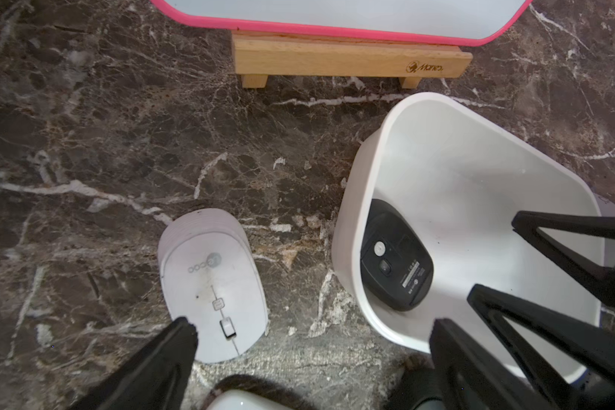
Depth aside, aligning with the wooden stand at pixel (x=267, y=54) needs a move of 2.8 centimeters to the left and 8.7 centimeters up.
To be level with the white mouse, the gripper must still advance 5.2 centimeters.
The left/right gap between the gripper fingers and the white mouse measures 6.3 centimeters to the left.
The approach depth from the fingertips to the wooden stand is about 11.1 centimeters.
